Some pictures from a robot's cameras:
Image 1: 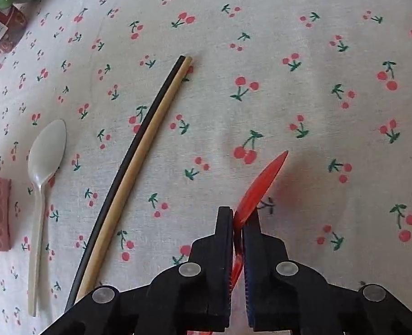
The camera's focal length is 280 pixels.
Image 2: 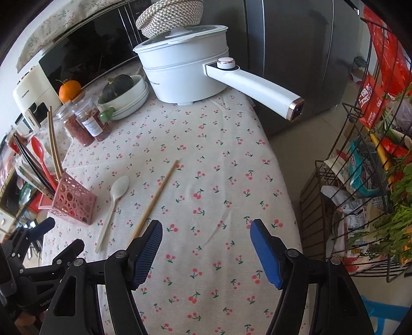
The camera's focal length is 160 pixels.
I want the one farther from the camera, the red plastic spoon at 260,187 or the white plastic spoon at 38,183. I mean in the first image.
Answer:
the white plastic spoon
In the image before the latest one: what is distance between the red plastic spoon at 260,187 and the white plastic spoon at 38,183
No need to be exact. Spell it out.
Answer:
sixteen centimetres
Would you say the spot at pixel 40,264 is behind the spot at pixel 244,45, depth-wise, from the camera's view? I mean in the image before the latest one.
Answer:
yes
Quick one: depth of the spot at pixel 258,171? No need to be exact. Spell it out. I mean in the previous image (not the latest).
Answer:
fourteen centimetres
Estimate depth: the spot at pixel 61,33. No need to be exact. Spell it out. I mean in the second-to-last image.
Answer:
twenty-three centimetres
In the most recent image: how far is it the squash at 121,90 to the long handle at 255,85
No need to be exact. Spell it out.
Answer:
thirty-five centimetres
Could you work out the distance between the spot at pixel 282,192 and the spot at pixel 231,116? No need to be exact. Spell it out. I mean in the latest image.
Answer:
nineteen centimetres
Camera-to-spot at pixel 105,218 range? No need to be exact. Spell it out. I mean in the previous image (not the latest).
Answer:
sixteen centimetres
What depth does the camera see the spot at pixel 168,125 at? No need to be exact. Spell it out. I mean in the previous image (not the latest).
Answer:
sixteen centimetres
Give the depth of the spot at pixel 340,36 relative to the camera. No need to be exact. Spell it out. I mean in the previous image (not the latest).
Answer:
thirteen centimetres
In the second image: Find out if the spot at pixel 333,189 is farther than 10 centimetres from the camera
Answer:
yes
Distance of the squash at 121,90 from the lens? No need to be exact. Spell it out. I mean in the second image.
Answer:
thirty-three centimetres
